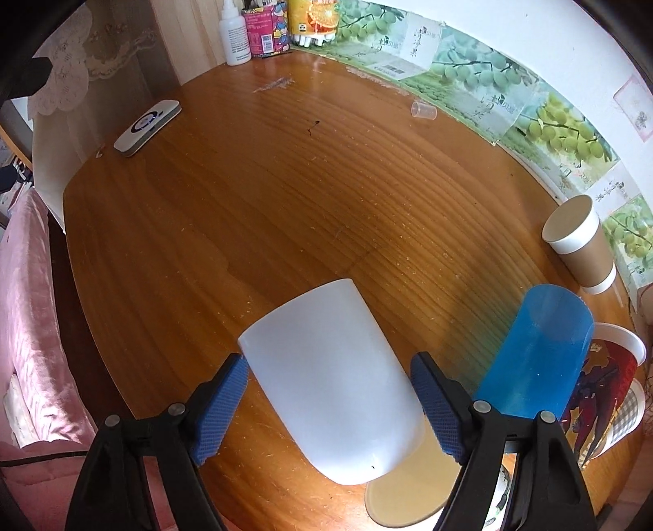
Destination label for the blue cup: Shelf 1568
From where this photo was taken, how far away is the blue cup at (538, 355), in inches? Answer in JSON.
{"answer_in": 4.2}

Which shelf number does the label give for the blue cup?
Shelf 1568

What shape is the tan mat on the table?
Round and flat

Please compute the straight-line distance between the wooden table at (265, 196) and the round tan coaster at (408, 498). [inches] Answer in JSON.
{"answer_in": 9.9}

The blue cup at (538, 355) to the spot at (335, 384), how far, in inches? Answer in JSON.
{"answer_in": 4.7}

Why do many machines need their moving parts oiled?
Oil reduces friction between the parts, so they wear more slowly and stay cooler.

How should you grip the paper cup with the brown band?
Close the jaws gently around its side so the thin paper doesn't crush.

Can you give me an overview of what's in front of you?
A wooden table with a curved edge holds several cups, including a white one close to the gripper, a translucent blue one and some paper cups. A white bottle and colorful packages stand at the far end, and a white and grey device lies near the table's edge. Pictures of green leaves and fruit run along one side, and pink fabric hangs on the other.

